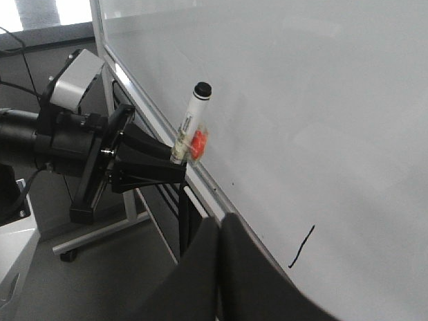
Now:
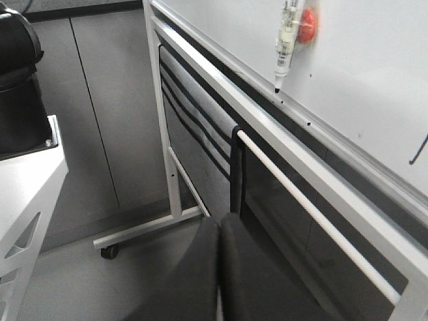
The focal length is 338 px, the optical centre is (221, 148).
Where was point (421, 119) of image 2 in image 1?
[294, 246]
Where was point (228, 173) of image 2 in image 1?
[177, 213]
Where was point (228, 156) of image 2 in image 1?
[177, 201]
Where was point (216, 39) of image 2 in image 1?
[165, 114]
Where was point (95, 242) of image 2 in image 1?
[54, 249]
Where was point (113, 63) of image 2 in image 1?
hidden
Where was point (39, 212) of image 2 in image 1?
[17, 273]
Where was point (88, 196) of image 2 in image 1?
[45, 207]
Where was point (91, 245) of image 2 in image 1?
[50, 251]
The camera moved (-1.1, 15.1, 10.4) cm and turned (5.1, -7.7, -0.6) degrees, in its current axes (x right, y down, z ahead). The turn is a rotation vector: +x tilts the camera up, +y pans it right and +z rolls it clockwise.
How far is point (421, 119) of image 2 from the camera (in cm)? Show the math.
Same point in image 1: (294, 246)
Lens distortion: small
With the camera's turn undone = (294, 246) rotated by (-5.1, 7.7, 0.6) degrees = (345, 285)
Parallax in y = 285 - 119 = 166 px
Pixels from centre = 285 - 148 = 137 px
Depth = (focal length × move down - pixels from centre × move ahead) / parallax = (338 × 15.1 - 137 × 10.4) / 166 = (5103.8 - 1424.8) / 166 = 3679 / 166 = 22.2 cm
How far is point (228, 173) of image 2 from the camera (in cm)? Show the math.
Same point in image 1: (177, 213)
Lens distortion: small
With the camera's turn undone = (177, 213) rotated by (-5.1, 7.7, 0.6) degrees = (221, 244)
Parallax in y = 244 - 173 = 71 px
Pixels from centre = 244 - 148 = 96 px
Depth = (focal length × move down - pixels from centre × move ahead) / parallax = (338 × 15.1 - 96 × 10.4) / 71 = (5103.8 - 998.4) / 71 = 4105.4 / 71 = 57.8 cm
